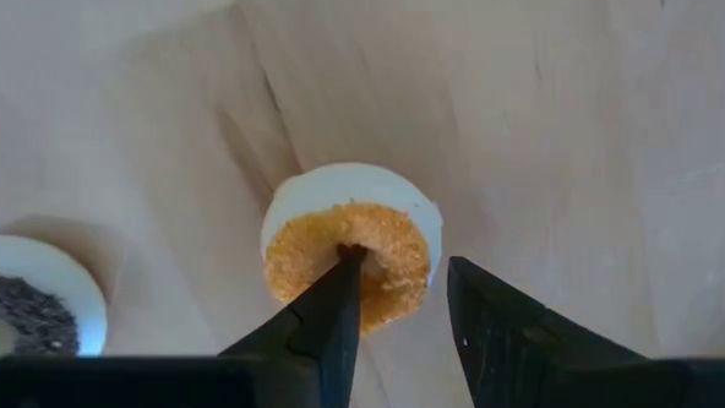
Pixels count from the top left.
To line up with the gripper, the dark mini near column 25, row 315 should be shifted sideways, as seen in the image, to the right.
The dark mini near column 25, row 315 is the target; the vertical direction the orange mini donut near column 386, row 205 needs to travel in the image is down.
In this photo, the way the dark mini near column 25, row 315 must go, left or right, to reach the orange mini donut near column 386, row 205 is right.
